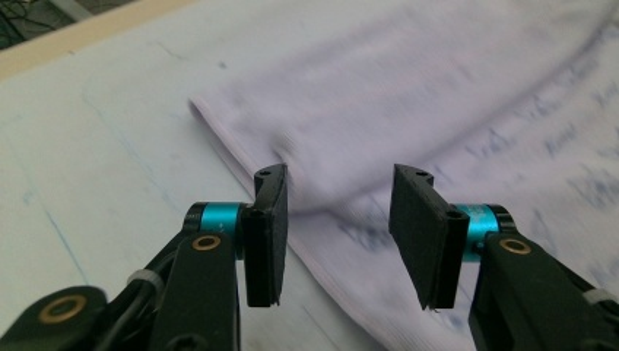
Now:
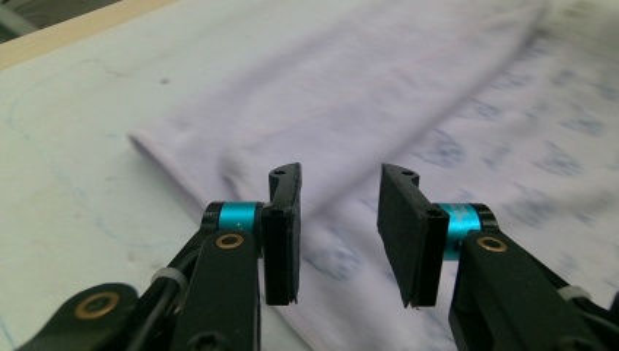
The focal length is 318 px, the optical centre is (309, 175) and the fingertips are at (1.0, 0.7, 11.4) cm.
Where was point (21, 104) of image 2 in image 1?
[93, 83]
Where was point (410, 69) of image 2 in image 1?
[469, 59]
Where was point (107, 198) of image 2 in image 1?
[172, 173]
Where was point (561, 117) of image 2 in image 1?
out of view
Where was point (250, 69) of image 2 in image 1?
[303, 51]
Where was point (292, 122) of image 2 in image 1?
[342, 105]
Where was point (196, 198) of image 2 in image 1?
[247, 169]
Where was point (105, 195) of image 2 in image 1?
[171, 171]
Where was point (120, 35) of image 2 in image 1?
[179, 20]
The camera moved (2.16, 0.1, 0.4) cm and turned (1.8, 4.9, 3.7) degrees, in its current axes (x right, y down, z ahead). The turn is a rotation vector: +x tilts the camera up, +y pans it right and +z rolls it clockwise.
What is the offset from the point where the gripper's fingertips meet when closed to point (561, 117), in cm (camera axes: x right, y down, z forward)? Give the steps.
Match in image 1: out of view, so can't triangulate
Depth ≈ 23.4 cm
Right of the camera ≈ 18.7 cm
Down from the camera ≈ -4.3 cm
From the fingertips = (right, down, depth) − fingertips = (18.7, -4.3, 23.4) − (1.0, 0.7, 11.4) = (17.7, -5.0, 12.0) cm
Would the fingertips close on that exact spot? no
